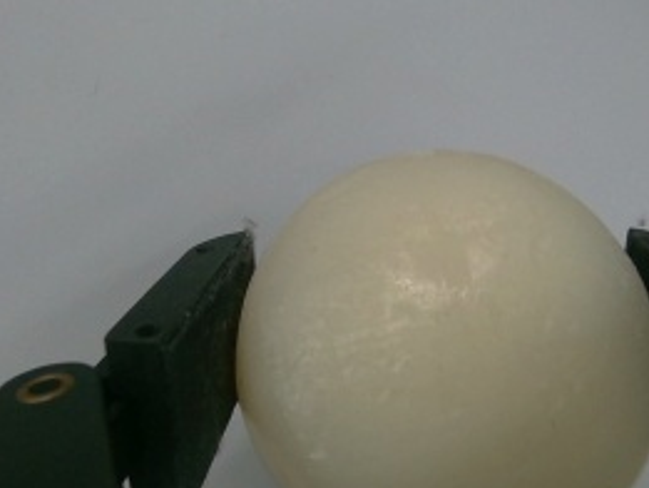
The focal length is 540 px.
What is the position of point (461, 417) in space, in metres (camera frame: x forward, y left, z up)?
(0.066, -0.017, -0.022)

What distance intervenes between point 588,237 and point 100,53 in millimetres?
183

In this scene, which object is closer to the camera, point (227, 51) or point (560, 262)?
point (560, 262)

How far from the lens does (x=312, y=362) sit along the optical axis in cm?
7.3

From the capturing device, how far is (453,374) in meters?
0.068

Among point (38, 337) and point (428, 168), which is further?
point (38, 337)

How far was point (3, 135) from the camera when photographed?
7.25 inches

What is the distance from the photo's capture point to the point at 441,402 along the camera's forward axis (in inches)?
2.64

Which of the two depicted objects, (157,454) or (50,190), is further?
(50,190)

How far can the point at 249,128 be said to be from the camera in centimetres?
18.3

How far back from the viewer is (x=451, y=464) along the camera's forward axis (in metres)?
0.066

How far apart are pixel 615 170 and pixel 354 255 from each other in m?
0.136

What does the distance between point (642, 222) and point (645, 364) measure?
4.32 inches

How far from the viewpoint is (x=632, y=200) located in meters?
0.166

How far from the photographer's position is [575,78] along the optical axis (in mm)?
190

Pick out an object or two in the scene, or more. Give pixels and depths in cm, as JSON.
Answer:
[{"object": "cream ball", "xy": [451, 347], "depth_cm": 6.9}]

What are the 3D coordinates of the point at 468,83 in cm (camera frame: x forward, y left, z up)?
(19.0, -5.2, 5.8)

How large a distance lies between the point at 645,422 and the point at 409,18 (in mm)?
175
